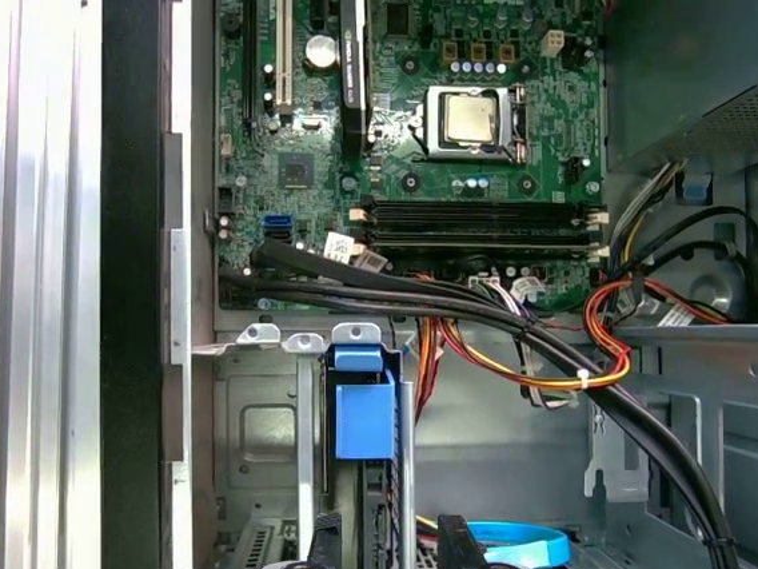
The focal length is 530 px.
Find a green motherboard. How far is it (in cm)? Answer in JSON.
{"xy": [284, 163], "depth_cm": 32.8}
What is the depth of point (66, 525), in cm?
33.0
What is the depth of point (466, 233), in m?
0.321
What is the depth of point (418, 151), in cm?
33.4
